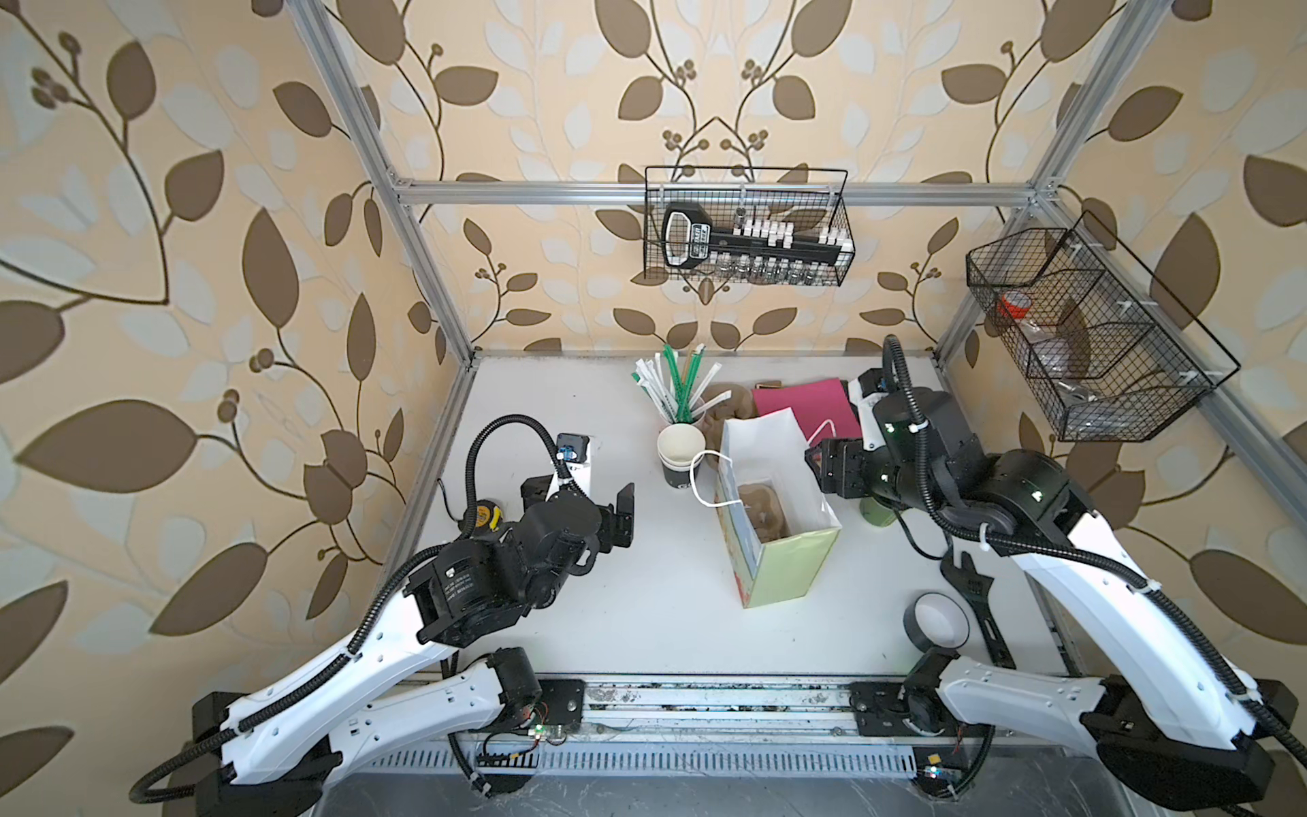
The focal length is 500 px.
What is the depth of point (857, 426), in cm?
103.3
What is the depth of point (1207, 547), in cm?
64.9
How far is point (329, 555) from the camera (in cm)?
79.9
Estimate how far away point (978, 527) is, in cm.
41.7
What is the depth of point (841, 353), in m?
1.27
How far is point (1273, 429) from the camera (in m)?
0.57
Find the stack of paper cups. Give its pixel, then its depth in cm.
(679, 444), 91.7 cm
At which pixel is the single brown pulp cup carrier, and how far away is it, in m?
(760, 502), 0.955 m
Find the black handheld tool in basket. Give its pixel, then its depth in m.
(689, 237), 0.853 m
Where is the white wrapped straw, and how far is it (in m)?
(651, 376), 0.943 m
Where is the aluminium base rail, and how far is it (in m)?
(624, 711), 0.766 m
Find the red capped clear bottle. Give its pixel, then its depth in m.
(1011, 303), 0.882 m
